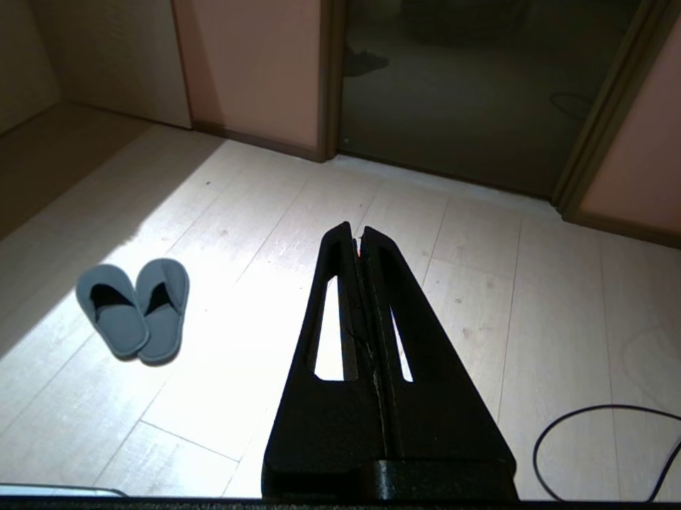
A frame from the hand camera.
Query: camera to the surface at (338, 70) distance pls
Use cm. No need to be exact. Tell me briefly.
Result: Roughly 124 centimeters from the viewpoint.
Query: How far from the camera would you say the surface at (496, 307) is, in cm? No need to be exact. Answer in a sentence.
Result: The camera is 104 centimeters from the surface at (496, 307).
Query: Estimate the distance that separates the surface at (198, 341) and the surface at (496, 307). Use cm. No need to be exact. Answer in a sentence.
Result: My estimate is 65 centimeters.
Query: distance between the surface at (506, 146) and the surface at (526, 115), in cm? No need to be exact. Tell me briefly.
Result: Estimated: 10 centimeters.
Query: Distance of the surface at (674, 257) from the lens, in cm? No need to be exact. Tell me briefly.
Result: Close to 119 centimeters.
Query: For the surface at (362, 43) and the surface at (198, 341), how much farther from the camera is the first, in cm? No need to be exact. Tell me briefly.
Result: Roughly 27 centimeters farther from the camera.
